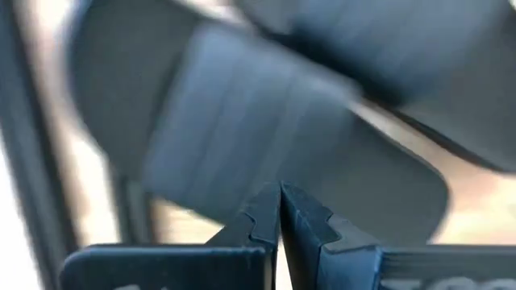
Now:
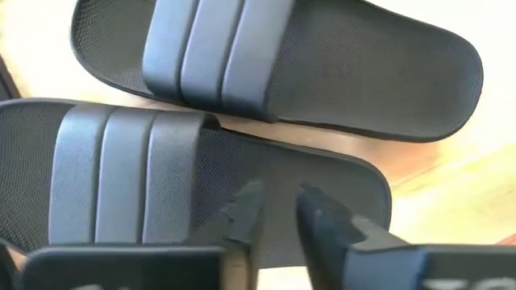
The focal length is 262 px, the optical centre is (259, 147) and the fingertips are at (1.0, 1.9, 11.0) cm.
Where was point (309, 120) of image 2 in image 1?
[418, 120]
